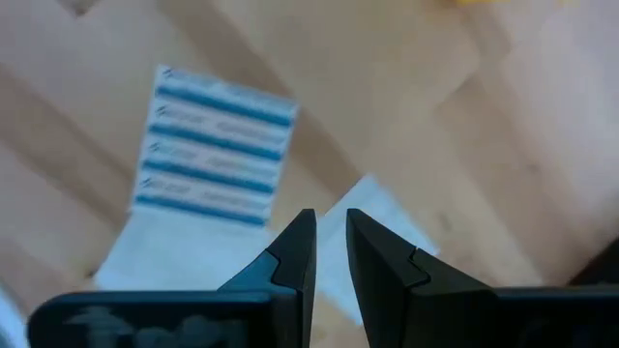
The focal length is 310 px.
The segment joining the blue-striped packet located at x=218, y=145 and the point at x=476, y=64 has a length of 13 cm.
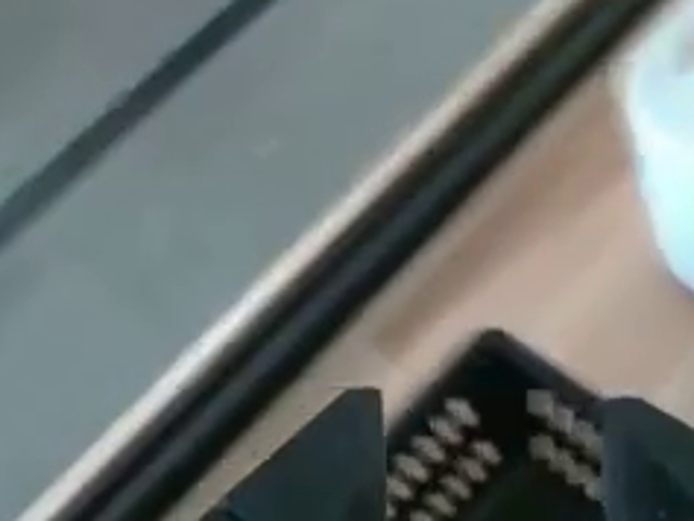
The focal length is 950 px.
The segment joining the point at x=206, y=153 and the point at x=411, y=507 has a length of 141 cm.
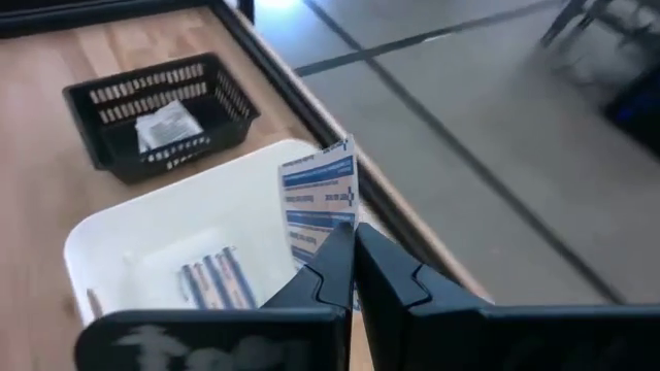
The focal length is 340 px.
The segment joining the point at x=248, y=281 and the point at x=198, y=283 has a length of 4 cm.
